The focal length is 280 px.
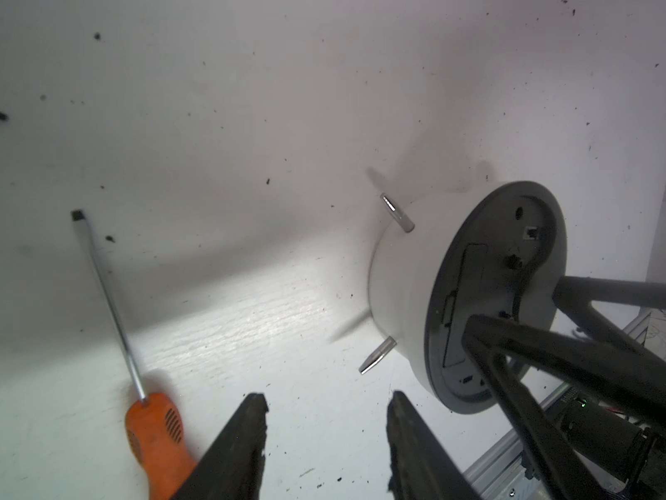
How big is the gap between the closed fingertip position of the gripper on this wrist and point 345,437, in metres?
0.112

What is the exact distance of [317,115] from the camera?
0.132m

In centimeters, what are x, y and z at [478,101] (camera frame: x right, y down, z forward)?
(9.6, -9.1, 18.5)

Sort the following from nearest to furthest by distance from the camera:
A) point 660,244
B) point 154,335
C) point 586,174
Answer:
point 154,335 → point 586,174 → point 660,244

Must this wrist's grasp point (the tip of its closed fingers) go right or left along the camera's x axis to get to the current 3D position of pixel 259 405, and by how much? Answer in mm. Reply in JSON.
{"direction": "left", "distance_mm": 22}

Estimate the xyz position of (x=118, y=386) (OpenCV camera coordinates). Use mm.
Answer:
(-87, 52, 113)

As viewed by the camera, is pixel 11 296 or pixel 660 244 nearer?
pixel 11 296

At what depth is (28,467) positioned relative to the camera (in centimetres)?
10.3

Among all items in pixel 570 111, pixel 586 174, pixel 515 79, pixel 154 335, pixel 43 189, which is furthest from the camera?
pixel 586 174

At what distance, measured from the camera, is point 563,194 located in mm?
271

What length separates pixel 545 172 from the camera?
9.64 inches

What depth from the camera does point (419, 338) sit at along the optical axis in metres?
0.127

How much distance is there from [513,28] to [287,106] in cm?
17.4

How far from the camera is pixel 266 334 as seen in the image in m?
0.141

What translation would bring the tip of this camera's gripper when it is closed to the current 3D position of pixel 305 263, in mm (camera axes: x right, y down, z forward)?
(-13, -43, 48)

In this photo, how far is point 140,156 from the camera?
10.1 centimetres

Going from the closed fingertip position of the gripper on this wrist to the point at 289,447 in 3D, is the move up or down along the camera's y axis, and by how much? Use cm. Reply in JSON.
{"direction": "down", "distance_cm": 5.8}

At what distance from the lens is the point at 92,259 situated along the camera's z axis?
0.328ft

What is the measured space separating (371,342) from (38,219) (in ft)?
0.540

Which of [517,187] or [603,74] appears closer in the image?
[517,187]

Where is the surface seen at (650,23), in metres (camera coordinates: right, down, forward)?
(0.331, -0.220, 0.294)

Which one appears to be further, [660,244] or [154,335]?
[660,244]

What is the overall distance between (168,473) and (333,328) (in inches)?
3.65

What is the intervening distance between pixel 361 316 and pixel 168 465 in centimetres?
11.1

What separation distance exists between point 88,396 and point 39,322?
33mm

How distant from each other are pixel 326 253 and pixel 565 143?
0.252 m

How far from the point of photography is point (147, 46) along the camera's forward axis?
96 mm
